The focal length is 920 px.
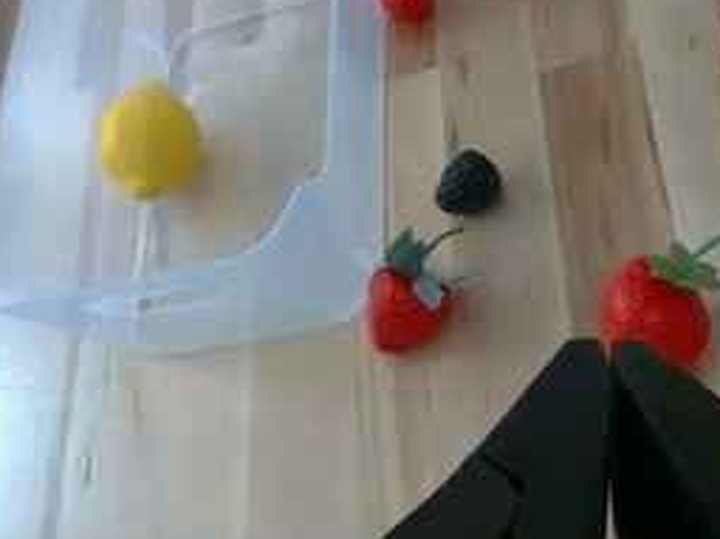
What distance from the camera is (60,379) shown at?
1.379 ft

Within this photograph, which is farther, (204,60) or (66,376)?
(204,60)

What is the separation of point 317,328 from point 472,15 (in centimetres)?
15.2

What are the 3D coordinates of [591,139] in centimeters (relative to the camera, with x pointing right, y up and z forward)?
(9.0, 5.1, 34.6)

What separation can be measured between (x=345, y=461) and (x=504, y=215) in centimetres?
10.9

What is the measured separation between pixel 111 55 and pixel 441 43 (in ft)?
0.608

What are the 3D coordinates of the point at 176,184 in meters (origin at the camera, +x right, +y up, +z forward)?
(-0.079, 0.039, 0.432)

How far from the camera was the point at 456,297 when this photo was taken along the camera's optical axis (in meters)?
0.348

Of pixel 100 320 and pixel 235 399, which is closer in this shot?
pixel 235 399

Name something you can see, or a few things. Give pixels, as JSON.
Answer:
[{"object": "clear tupperware", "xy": [193, 80]}]

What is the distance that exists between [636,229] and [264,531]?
0.174m

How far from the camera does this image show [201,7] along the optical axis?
47.7cm

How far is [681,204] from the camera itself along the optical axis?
319mm

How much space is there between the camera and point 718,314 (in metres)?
0.297

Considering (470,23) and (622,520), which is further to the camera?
(470,23)

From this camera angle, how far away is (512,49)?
0.380 meters

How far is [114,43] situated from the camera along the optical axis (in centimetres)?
49.5

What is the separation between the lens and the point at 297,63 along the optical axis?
0.433 m
